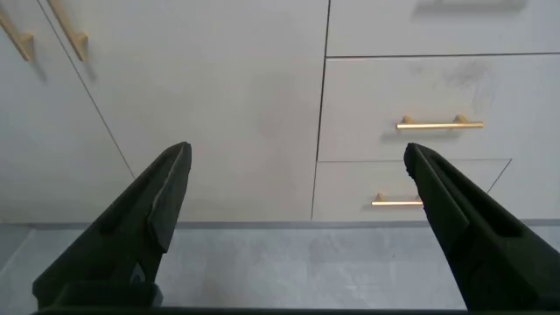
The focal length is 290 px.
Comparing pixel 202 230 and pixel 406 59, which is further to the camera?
pixel 202 230

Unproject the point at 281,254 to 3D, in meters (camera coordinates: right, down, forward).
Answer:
(0.006, 0.249, 0.732)

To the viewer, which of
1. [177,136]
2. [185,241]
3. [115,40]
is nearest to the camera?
[115,40]

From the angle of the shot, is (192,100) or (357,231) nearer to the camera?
(192,100)

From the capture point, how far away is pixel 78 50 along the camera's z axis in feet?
1.44

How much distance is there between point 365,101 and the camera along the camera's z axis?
52.5 cm

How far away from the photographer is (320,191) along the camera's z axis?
0.73 meters

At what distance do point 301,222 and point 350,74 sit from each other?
17.81 inches

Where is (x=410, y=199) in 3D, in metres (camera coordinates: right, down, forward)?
(0.344, 0.114, 0.750)

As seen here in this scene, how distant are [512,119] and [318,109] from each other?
1.250 ft

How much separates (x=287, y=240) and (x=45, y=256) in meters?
0.64

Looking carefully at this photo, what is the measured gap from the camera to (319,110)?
542 mm

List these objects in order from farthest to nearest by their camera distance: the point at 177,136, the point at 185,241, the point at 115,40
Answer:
the point at 185,241 > the point at 177,136 > the point at 115,40

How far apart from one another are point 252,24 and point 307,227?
54.0cm

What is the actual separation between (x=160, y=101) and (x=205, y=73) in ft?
0.36

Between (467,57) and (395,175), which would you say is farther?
(395,175)

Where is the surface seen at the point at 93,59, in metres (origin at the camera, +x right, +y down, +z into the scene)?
(-0.298, -0.155, 0.459)

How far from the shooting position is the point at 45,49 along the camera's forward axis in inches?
17.36

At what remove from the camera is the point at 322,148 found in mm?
616

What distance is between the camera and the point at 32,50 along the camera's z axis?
440mm

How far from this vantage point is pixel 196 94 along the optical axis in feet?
1.68

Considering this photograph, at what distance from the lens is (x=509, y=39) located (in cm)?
44.1

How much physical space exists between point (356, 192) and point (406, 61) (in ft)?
1.21
